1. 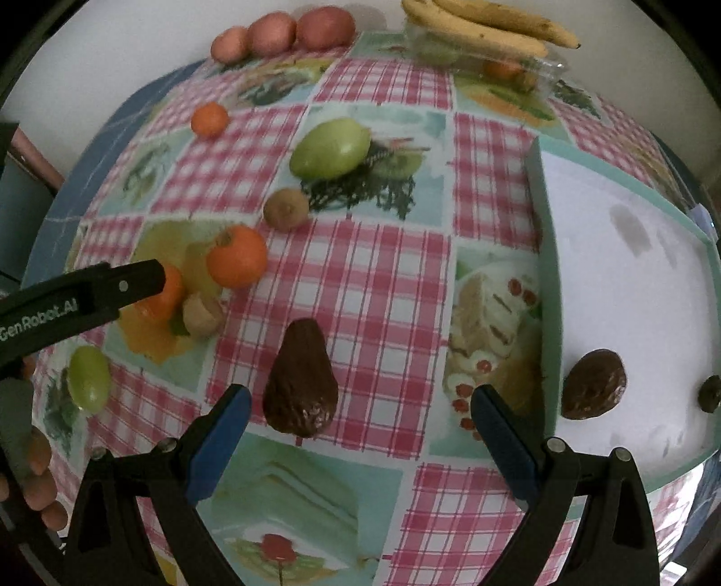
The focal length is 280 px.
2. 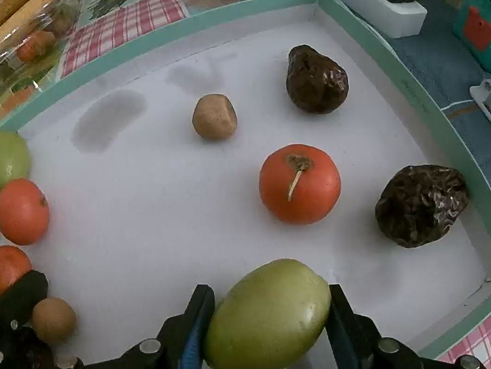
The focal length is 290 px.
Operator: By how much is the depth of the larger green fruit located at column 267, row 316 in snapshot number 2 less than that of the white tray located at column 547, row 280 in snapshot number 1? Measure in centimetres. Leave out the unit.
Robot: 3.9
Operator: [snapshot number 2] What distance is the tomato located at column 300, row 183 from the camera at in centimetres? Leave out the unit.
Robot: 11.1
